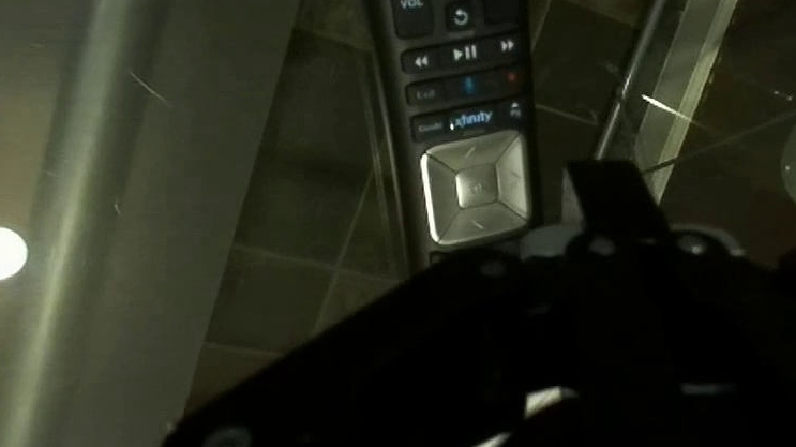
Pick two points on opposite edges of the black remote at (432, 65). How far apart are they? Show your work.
True size ≈ 4.4 cm
Opposite edges: (379, 73), (528, 53)
Apparent size = √((528 − 379)² + (73 − 53)²) = 150 px
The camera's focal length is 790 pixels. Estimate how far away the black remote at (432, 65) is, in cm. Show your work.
Depth = focal length × true size / apparent size = 790 × 4.4 / 150 = 23.2 cm
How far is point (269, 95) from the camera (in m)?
0.250
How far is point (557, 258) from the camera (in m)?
0.131
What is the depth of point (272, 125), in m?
0.254
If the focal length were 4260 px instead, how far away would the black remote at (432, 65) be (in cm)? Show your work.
Depth = focal length × true size / apparent size = 4260 × 4.4 / 150 = 125.0 cm
